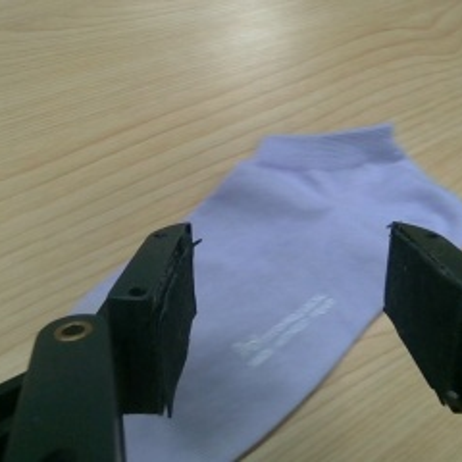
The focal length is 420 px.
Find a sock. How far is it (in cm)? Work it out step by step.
Location: (297, 214)
Edge pixels: (190, 223), (332, 367)
Apparent size = sqrt((332 - 190)^2 + (367 - 223)^2) = 202 px
Real size: about 7.6 cm
Distance = focal length * real size / apparent size = 420 * 7.6 / 202 = 15.8 cm
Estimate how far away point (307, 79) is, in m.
0.22
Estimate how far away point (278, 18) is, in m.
0.25
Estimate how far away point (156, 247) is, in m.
0.09
